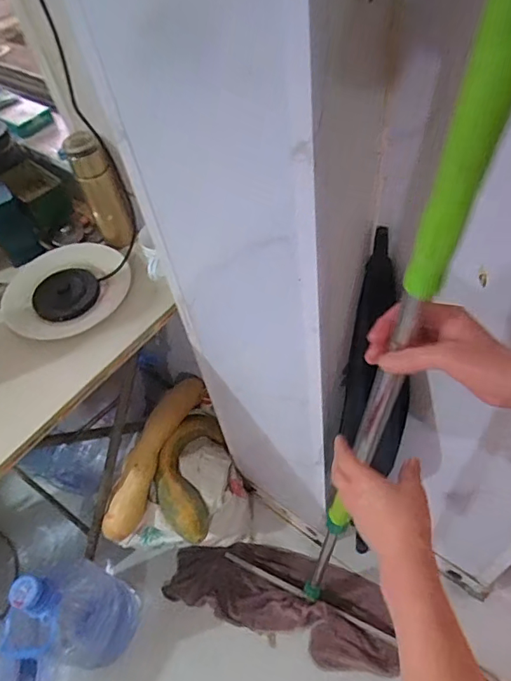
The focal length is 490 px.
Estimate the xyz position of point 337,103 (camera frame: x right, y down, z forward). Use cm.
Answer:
(8.2, -23.7, 49.3)

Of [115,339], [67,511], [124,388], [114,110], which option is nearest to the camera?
[114,110]

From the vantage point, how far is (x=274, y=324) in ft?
2.347

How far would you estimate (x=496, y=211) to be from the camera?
527mm

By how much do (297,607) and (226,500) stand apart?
1.009 ft

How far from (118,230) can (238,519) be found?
0.803m

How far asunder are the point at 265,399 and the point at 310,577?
65.0cm

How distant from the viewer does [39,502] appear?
4.888ft

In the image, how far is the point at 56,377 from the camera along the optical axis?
0.960 m

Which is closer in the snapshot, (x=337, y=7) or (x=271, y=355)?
(x=337, y=7)

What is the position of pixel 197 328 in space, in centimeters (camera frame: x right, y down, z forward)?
(-10.3, -2.2, 88.1)

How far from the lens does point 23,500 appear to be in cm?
148.9

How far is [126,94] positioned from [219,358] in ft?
1.601

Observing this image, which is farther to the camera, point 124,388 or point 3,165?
point 124,388

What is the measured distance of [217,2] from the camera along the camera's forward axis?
0.411 m

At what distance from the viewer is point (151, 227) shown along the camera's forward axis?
723mm

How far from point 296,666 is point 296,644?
4.5 cm

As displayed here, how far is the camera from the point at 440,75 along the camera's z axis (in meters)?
0.457

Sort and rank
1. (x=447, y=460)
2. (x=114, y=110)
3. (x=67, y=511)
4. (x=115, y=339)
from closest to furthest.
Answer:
(x=114, y=110) < (x=447, y=460) < (x=115, y=339) < (x=67, y=511)

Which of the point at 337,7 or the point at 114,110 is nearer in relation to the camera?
the point at 337,7

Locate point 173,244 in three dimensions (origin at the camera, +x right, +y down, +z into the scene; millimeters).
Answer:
(-121, -141, 722)

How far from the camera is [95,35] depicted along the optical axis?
506 mm

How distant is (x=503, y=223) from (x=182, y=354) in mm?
1102
